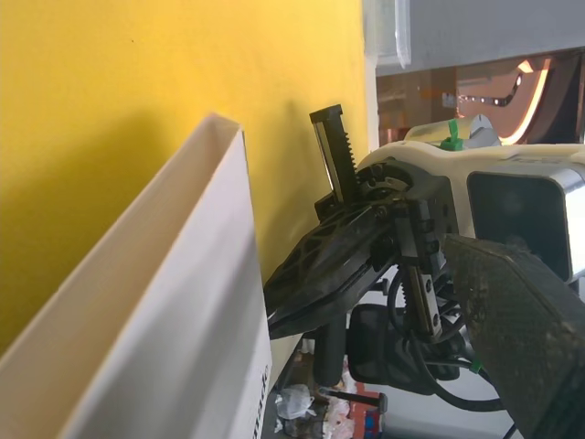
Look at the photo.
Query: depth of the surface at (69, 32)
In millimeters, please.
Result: Close to 66 millimeters.
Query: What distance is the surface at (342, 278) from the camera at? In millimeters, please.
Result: I'd say 134 millimeters.
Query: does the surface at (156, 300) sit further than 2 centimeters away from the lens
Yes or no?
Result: yes
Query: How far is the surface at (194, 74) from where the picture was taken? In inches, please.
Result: Depth: 4 inches.
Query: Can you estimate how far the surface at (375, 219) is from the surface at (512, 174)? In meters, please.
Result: Close to 0.05 meters.
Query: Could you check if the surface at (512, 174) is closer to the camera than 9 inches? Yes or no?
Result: yes
